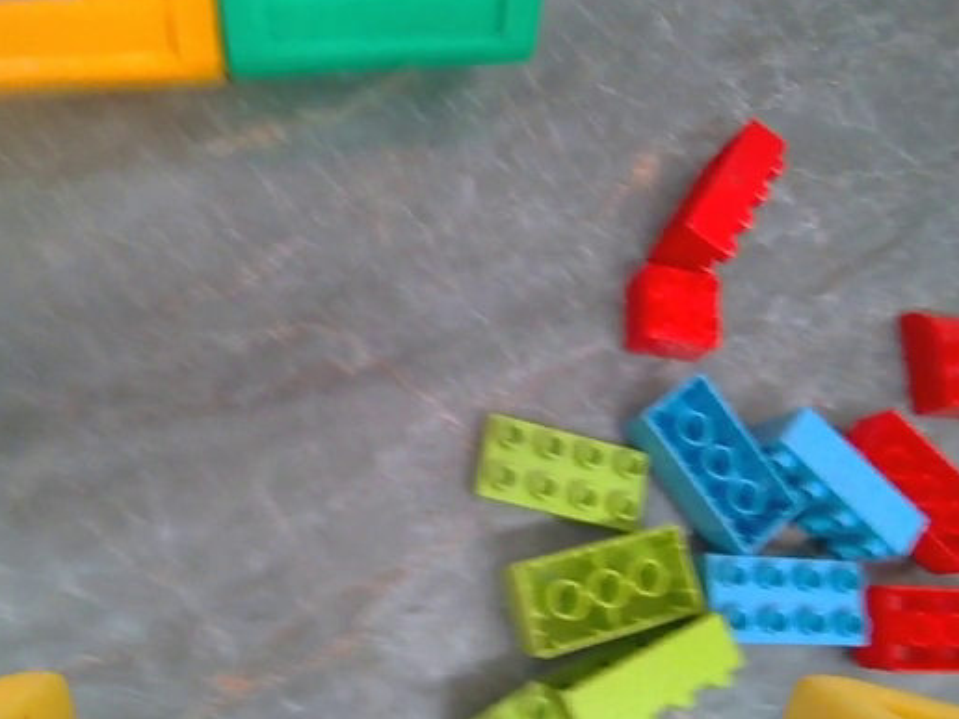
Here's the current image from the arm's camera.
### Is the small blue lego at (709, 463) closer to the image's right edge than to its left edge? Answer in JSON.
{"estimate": "yes"}

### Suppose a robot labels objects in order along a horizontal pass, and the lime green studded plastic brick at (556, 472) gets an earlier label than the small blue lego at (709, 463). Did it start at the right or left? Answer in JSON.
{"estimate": "left"}

